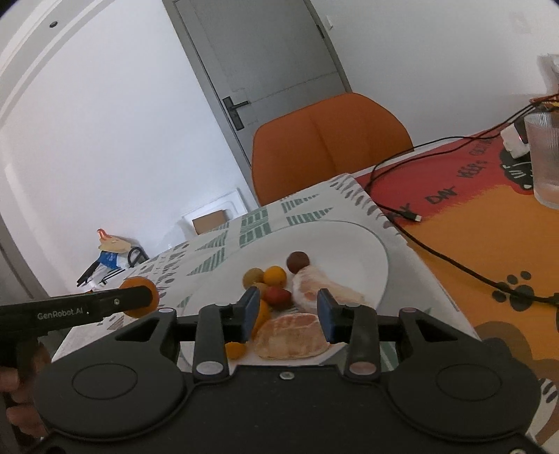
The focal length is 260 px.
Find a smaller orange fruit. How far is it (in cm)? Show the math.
Pixel: (274, 276)
Endpoints: (264, 274), (286, 277)
Apparent span = √((286 − 264)² + (277 − 274)²) = 22 px
Physical span ≈ 2.4 cm
Depth = focal length × physical span ÷ apparent span = 260 × 2.4 ÷ 22 = 28.4 cm
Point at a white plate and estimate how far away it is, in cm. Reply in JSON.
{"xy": [346, 251], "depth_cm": 25.5}
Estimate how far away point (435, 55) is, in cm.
61.1
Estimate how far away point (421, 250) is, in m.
0.245
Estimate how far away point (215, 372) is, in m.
0.054
